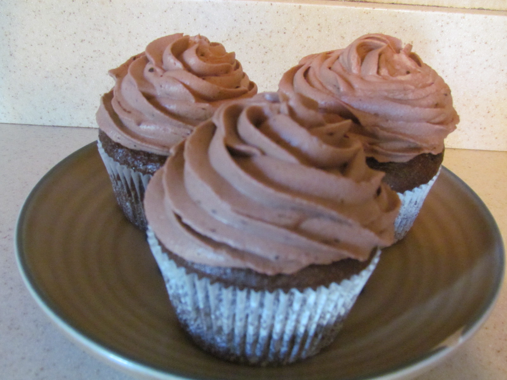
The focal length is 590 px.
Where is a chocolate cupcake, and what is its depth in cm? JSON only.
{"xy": [268, 229], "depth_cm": 16.1}
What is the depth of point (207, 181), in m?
0.167
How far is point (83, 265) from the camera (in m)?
0.218
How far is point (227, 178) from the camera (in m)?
0.169
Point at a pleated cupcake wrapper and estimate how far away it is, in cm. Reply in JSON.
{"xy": [258, 313], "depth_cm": 17.9}
